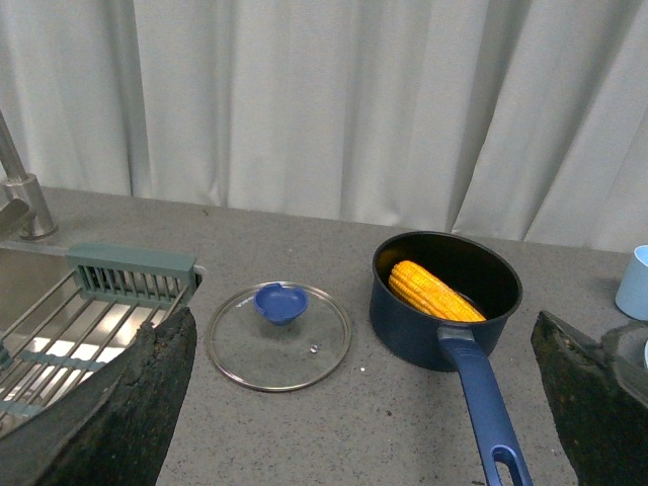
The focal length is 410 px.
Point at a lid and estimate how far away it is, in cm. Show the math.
Location: (285, 353)
Opposite edges: (208, 336), (349, 336)
Apparent size = 349 - 208 = 141 px
True size ≈ 16.6 cm
Depth = focal length · true size / apparent size = 410 · 16.6 / 141 = 48.3 cm
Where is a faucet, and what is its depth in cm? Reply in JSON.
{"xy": [25, 215], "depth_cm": 57.8}
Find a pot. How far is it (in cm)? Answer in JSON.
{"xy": [439, 344], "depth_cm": 38.8}
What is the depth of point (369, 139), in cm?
64.4
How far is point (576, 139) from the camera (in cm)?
57.4
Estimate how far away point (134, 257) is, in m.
0.59
